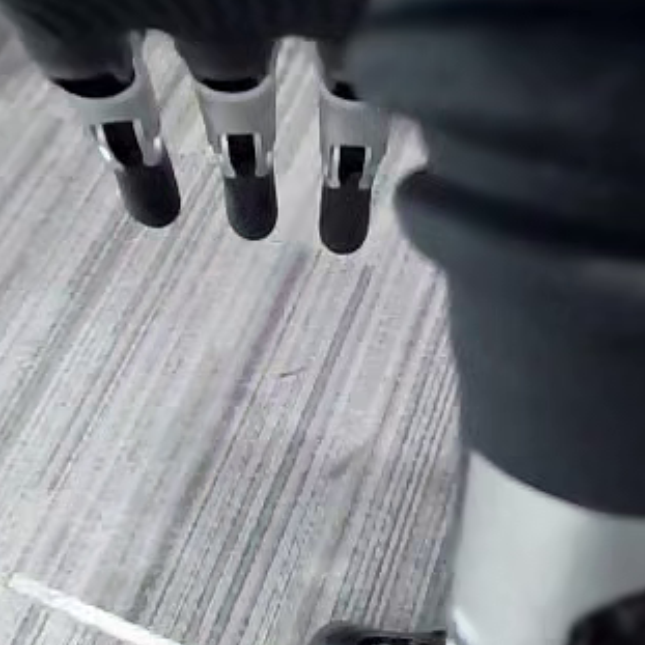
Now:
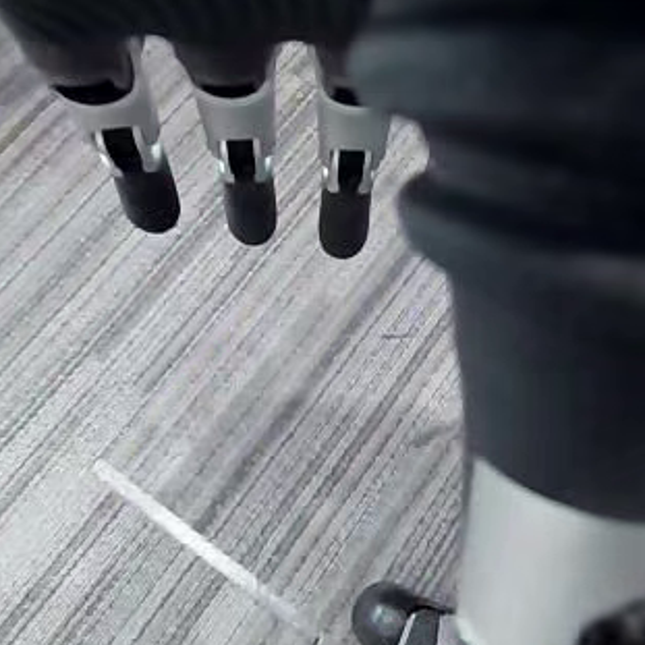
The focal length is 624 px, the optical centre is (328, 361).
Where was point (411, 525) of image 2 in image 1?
[346, 558]
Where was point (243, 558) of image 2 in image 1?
[184, 637]
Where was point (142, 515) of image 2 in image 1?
[70, 620]
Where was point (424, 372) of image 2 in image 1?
[327, 401]
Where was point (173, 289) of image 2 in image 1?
[57, 379]
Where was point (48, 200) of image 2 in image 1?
out of view
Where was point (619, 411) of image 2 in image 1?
on the gripper
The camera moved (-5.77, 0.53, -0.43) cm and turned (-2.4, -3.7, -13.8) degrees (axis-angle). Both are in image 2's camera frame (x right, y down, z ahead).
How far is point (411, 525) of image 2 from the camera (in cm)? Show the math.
Match in image 1: (346, 558)
Lens distortion: small
Corrected for the turn = (346, 558) rotated by (2.4, 3.7, 13.8) degrees = (342, 534)
Disparity in x = 342 - 411 = -69 px
Pixels from centre = 342 - 328 = 14 px
Depth = (focal length * move right - pixels from centre * move ahead) / disparity = (624 * (-5.77) - 14 * (-0.43)) / (-69) = (-3600.48 - (-6.02)) / (-69) = -3594.46 / (-69) = 52.1 cm
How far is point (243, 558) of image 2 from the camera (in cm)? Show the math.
Match in image 1: (184, 637)
Lens distortion: small
Corrected for the turn = (184, 637) rotated by (2.4, 3.7, 13.8) degrees = (171, 567)
Disparity in x = 171 - 243 = -72 px
Pixels from centre = 171 - 328 = -157 px
Depth = (focal length * move right - pixels from centre * move ahead) / disparity = (624 * (-5.77) - (-157) * (-0.43)) / (-72) = (-3600.48 - 67.51) / (-72) = -3667.99 / (-72) = 50.9 cm
